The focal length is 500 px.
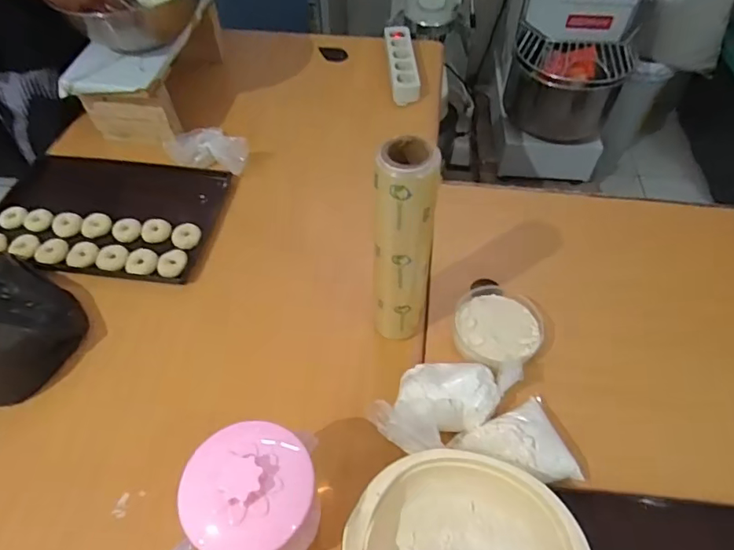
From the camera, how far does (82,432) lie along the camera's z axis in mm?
638

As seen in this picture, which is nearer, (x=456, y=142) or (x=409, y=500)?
(x=409, y=500)

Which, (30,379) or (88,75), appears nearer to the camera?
(30,379)

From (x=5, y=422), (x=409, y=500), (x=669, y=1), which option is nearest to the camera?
(x=409, y=500)

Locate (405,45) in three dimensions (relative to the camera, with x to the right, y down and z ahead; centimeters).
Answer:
(8.3, -50.0, 110.1)

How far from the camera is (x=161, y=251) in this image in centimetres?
80.2

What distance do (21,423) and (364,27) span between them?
198.9 centimetres

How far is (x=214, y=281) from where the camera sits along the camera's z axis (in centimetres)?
79.2

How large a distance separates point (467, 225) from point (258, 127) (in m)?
0.45

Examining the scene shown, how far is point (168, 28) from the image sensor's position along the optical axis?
0.88 m

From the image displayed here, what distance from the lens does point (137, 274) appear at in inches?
30.75

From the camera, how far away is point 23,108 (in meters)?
0.98

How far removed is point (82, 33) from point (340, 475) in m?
0.85

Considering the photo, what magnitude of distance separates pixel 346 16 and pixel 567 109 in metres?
0.98

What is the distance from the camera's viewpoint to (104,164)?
3.173ft

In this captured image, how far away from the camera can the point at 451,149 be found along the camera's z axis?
1804 mm

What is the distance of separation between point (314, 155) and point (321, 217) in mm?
140

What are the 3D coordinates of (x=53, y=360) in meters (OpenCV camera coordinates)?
(-0.428, 0.116, 0.688)

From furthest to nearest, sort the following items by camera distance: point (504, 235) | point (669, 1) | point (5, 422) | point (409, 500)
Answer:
point (669, 1) > point (504, 235) > point (5, 422) > point (409, 500)

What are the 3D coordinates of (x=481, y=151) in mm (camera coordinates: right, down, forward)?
(435, -471, 1922)

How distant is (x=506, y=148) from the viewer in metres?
1.77

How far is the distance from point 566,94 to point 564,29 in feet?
0.63
